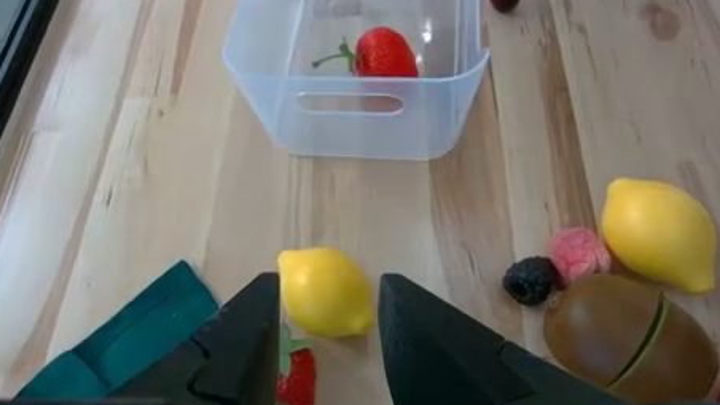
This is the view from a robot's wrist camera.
Q1. In this image, how far are the gripper's fingertips from the small round yellow toy fruit at pixel (325, 286)? Use inches. Just the number.
A1. 6.0

Q2. What's the forward offset of the green cloth at pixel (172, 306) from the fingertips along the tool axis? Use inches. Just the number.
A2. 6.6

Q3. My fingers need to get to the brown oval toy kiwi at pixel (626, 340). Left or right, up or down, forward or back, by how much each? Use inches. Just the number. Use signs: + is right and up and forward.
A3. +5.1, -2.7, +3.5

Q4. Gripper-to-green cloth at pixel (172, 306) alignment offset, please. Use inches. Just the number. Count right and up as positive.
A4. -3.2, -4.0

